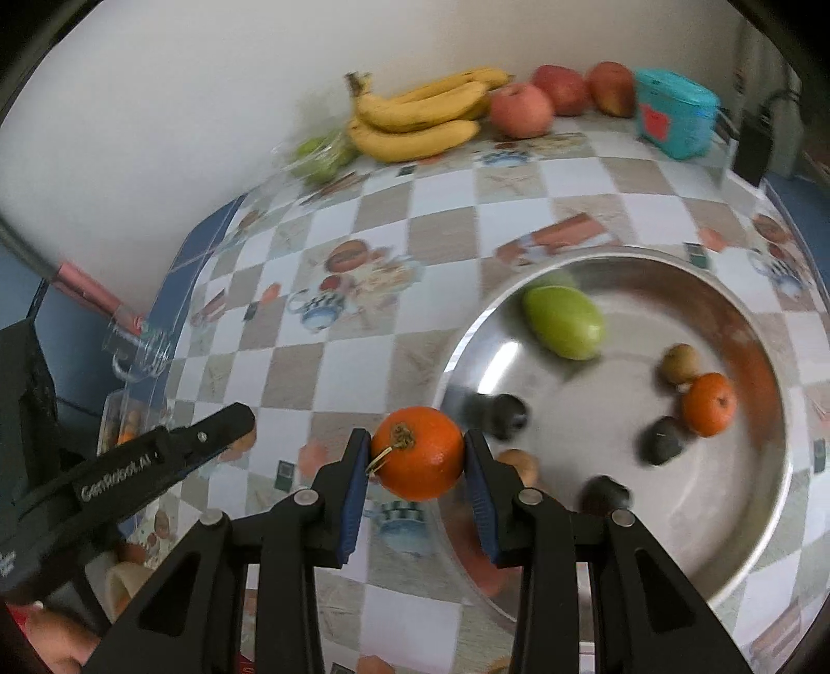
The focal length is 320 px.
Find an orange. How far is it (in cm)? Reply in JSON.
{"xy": [425, 464], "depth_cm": 10.5}
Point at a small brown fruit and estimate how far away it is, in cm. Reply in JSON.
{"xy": [681, 361], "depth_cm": 13.4}
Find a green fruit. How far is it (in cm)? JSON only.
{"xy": [569, 324], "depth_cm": 16.1}
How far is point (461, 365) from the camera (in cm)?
18.4
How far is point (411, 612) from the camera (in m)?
0.16
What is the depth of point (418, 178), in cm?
31.2
